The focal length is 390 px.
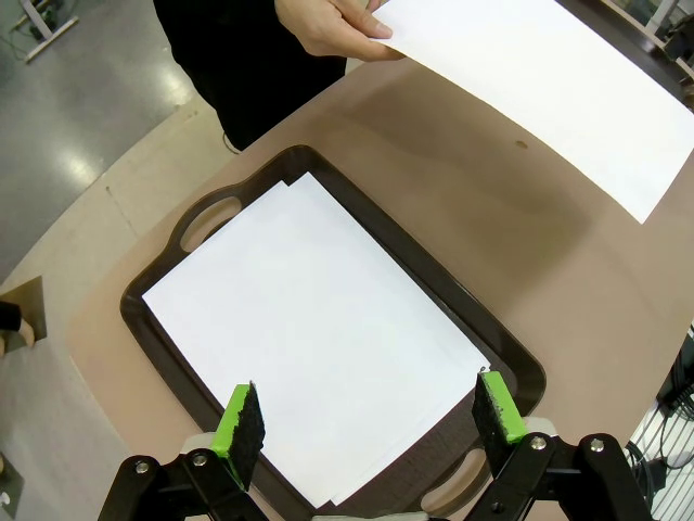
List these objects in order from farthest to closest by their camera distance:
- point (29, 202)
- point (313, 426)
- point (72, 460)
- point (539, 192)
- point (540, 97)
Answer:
point (29, 202) > point (72, 460) > point (539, 192) > point (313, 426) > point (540, 97)

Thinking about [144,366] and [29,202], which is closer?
[144,366]

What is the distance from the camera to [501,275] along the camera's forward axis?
42.1cm

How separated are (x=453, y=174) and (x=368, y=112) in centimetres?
13.8

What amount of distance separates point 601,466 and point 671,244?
0.55 m

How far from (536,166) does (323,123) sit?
283 mm

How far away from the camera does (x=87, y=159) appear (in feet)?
4.97

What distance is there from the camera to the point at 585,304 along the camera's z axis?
0.41 metres

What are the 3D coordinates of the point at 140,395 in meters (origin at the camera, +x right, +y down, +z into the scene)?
(-0.237, 0.132, 0.380)

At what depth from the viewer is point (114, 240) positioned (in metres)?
1.42

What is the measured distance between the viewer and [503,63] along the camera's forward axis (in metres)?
0.26

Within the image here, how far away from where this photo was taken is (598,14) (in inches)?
21.83

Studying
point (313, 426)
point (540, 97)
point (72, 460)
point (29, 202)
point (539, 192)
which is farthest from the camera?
point (29, 202)

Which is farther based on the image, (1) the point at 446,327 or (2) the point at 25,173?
(2) the point at 25,173

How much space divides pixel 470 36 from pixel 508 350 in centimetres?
30.5

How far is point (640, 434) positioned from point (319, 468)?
1.807 ft

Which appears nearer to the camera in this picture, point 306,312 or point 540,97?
point 540,97

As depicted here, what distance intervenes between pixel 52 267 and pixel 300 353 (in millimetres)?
1623

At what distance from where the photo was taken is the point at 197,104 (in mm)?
1590

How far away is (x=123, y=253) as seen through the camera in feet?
4.59

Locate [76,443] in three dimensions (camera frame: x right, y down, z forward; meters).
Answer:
(-1.090, 0.655, 1.174)

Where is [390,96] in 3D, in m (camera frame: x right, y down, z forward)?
(0.052, -0.244, 0.486)

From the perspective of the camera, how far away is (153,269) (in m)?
0.40
